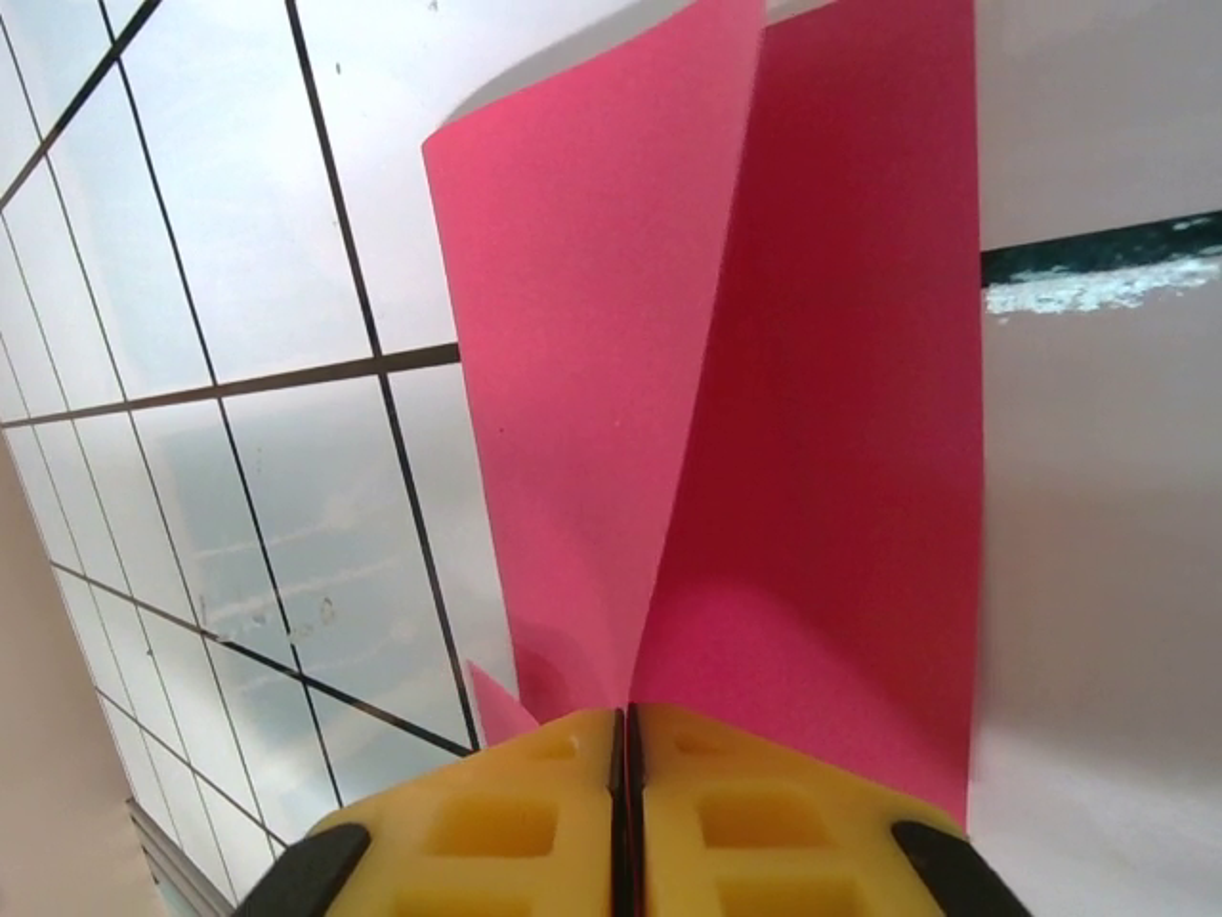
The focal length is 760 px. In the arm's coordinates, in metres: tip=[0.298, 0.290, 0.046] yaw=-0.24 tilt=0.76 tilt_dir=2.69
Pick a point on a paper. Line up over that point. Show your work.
Paper: at (783, 514)
Going straight down, the gripper lands at: (761, 645)
Offset right in the picture ≈ 0.003 m
Offset up in the picture ≈ 0.022 m
Picture right, in the arm's axes = (cos(yaw), sin(yaw)) = (cos(-0.24), sin(-0.24)) = (0.971, -0.238)
Picture up, in the arm's axes = (-sin(yaw), cos(yaw)) = (0.238, 0.971)
Move = offset right * picture right + offset up * picture up = 0.003 * (0.971, -0.238) + 0.022 * (0.238, 0.971) = (0.008, 0.021) m
Target = tip + move = (0.298, 0.290) + (0.008, 0.021) = (0.306, 0.311) m
Length of the move = sqrt(0.008^2 + 0.021^2) = 0.022 m
Lined up already (within 0.02 m)? 0.022 >= 0.02, so no
